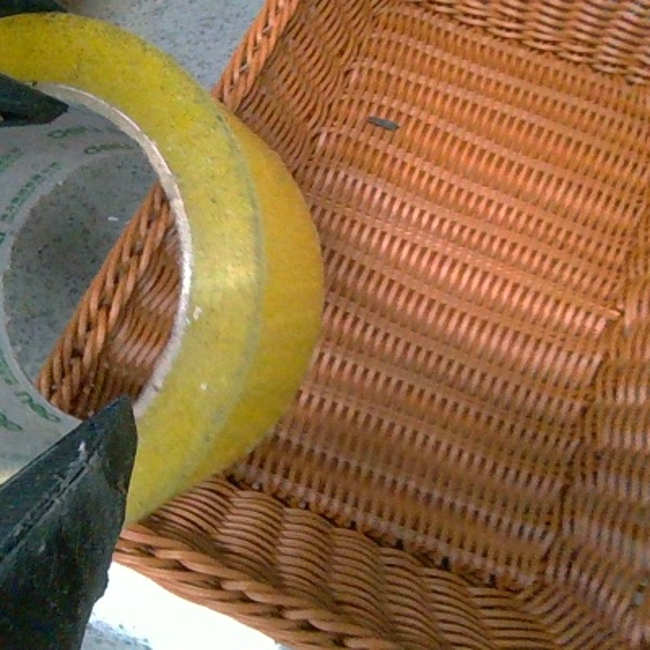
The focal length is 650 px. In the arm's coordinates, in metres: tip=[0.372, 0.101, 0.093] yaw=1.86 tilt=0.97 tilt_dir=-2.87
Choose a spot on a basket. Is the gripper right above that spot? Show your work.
Basket: at (535, 117)
Going straight down, the gripper lands at: (340, 511)
Gap right in the picture ~ 0.099 m
Gap up in the picture ~ 0.196 m
Picture right, in the arm's axes = (cos(yaw), sin(yaw)) = (cos(1.86), sin(1.86)) = (-0.285, 0.958)
Picture up, in the arm's axes = (-sin(yaw), cos(yaw)) = (-0.958, -0.285)
Move = gap right * picture right + gap up * picture up = 0.099 * (-0.285, 0.958) + 0.196 * (-0.958, -0.285) = (-0.216, 0.039) m
Target = tip + move = (0.372, 0.101) + (-0.216, 0.039) = (0.156, 0.140) m
Length of the move = sqrt((-0.216)**2 + 0.039**2) = 0.219 m
Lined up (within 0.02 m)? 0.219 >= 0.02, so no
